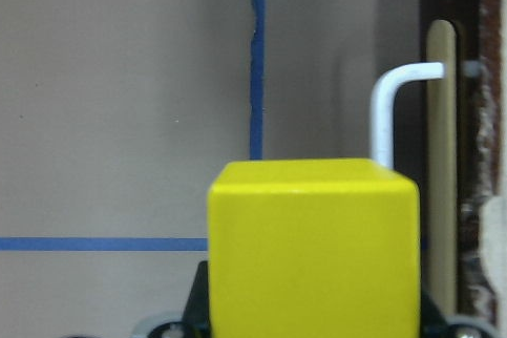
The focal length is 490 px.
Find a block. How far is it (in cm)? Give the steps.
Position in the image: (312, 290)
Edges: (209, 270), (419, 270)
Size in the image = 419 - 209 = 210 px
Actual size: about 4.9 cm
Depth = focal length * actual size / size in the image = 490 * 4.9 / 210 = 11.4 cm
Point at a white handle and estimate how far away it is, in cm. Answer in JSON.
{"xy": [387, 115], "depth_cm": 25.0}
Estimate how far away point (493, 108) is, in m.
0.205
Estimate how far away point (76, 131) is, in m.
0.371
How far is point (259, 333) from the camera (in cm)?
11.5
